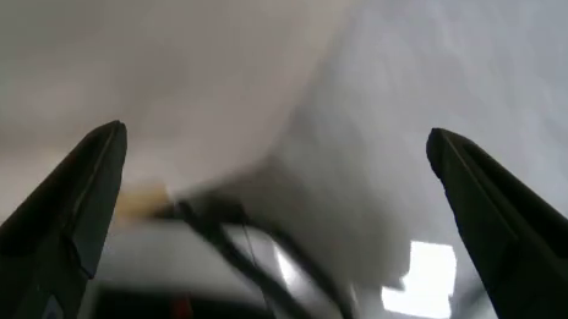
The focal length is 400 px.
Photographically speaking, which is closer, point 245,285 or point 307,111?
point 245,285

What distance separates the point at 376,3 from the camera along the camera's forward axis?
2.311 ft

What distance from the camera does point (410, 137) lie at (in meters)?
0.709

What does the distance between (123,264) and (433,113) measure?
1.829ft

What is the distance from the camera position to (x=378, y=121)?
0.713 metres

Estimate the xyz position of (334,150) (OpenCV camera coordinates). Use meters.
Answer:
(0.088, -0.015, 0.727)

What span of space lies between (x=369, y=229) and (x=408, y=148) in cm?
16.0

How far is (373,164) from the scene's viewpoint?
0.720m

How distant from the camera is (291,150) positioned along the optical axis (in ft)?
2.420

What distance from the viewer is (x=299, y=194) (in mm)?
747

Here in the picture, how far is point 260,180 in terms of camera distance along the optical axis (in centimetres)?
75.3

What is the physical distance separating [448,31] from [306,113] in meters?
0.276

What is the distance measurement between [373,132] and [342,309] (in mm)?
311

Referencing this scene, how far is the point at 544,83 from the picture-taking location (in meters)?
0.700

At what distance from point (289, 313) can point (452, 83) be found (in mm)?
474

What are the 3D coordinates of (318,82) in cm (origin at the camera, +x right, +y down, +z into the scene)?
(6.1, -13.8, 72.4)

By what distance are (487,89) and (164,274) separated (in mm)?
604

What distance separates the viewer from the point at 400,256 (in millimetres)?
747

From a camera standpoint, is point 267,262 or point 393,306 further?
point 393,306

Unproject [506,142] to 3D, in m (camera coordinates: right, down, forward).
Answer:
(0.375, -0.030, 0.714)
